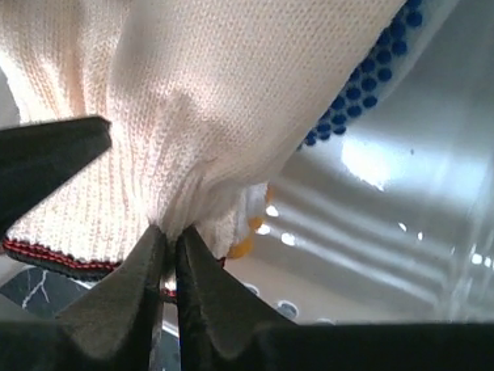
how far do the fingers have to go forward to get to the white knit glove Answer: Approximately 0.5 inches.
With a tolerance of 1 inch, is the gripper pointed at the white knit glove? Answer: no
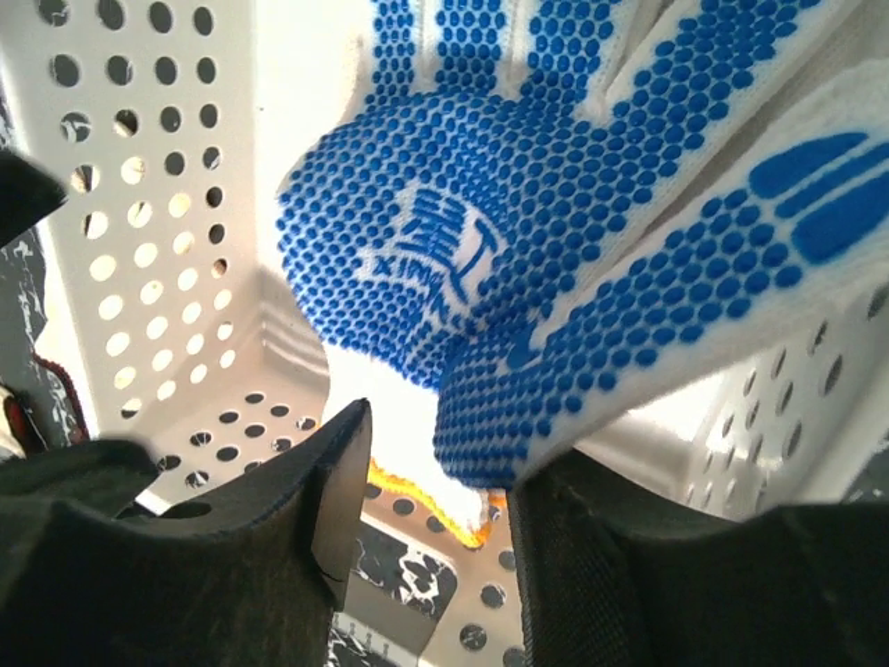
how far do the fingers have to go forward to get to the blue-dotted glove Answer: Approximately 1.1 inches.
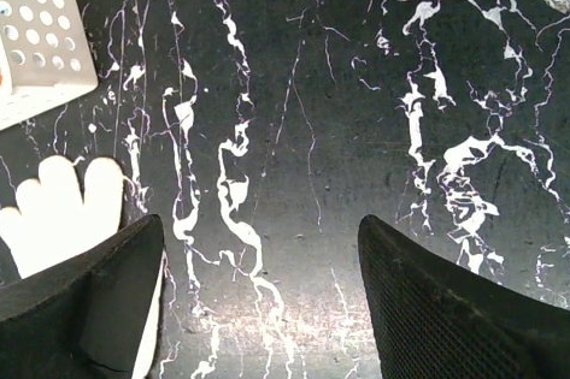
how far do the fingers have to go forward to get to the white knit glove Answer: Approximately 4.6 inches.
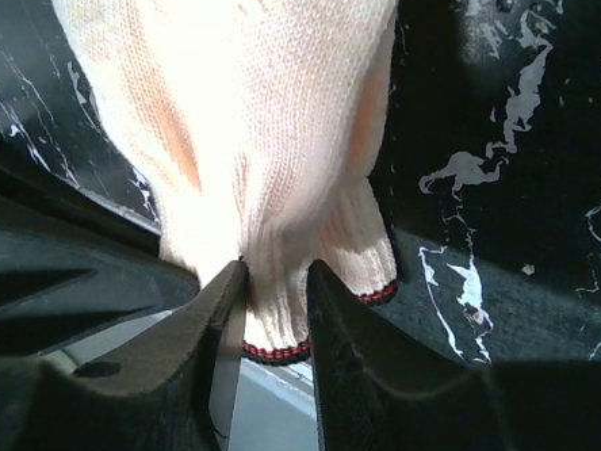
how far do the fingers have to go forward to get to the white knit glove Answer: Approximately 1.2 inches.
